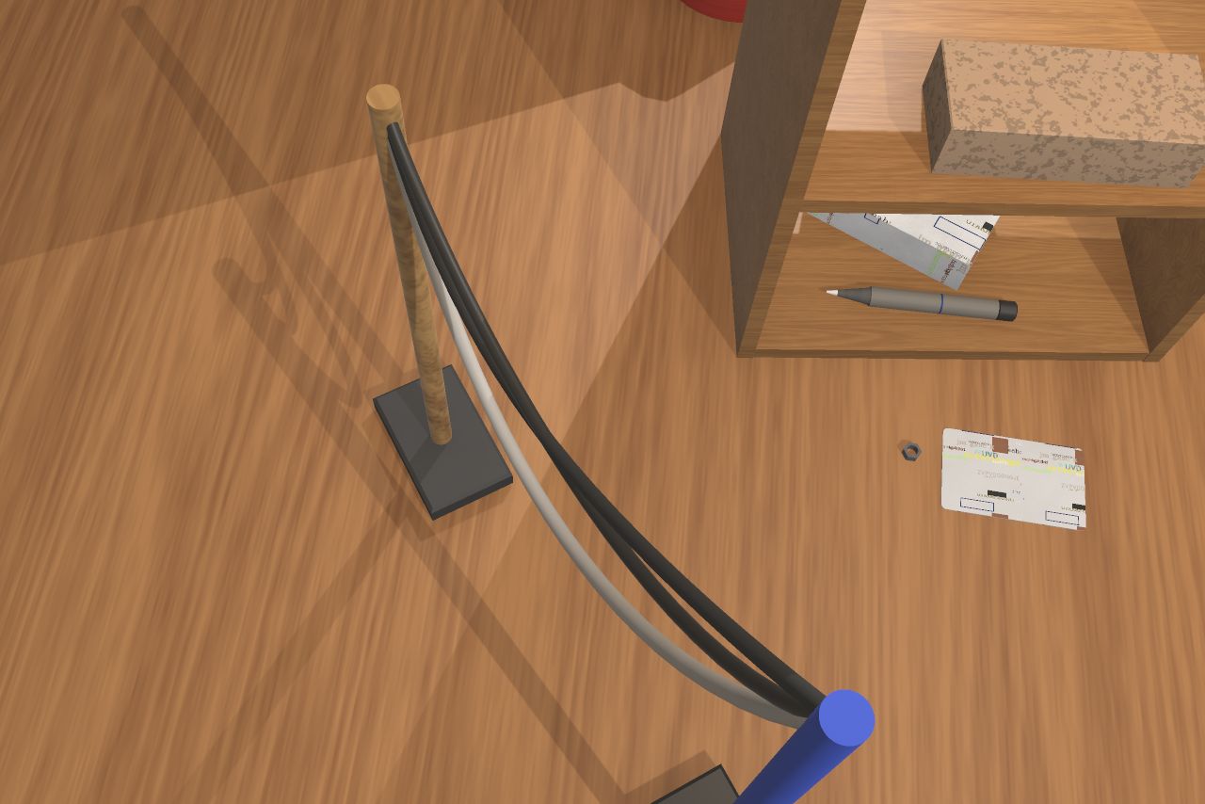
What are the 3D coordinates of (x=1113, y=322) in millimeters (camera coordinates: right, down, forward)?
(325, -51, 773)

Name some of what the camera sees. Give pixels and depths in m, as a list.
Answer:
- nut (912, 447): 0.735 m
- marker (931, 302): 0.760 m

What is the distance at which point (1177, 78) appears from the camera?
0.616m

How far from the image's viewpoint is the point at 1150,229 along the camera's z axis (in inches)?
30.06

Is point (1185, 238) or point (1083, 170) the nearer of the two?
point (1083, 170)

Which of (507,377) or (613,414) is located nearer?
(507,377)

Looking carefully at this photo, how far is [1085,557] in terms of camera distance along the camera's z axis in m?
0.710

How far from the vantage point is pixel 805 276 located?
0.779 meters

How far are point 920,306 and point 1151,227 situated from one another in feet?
0.505

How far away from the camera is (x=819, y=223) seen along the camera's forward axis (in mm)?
798

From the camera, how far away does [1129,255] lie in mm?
792

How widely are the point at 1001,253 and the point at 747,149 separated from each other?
19.4 centimetres

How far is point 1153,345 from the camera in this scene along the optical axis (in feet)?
2.489

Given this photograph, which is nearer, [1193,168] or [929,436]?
[1193,168]

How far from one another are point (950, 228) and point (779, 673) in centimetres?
52.5

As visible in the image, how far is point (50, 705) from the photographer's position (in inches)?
25.43

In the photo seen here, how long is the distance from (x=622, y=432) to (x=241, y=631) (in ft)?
0.806

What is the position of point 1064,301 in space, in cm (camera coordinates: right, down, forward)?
(29.6, -6.4, 77.9)
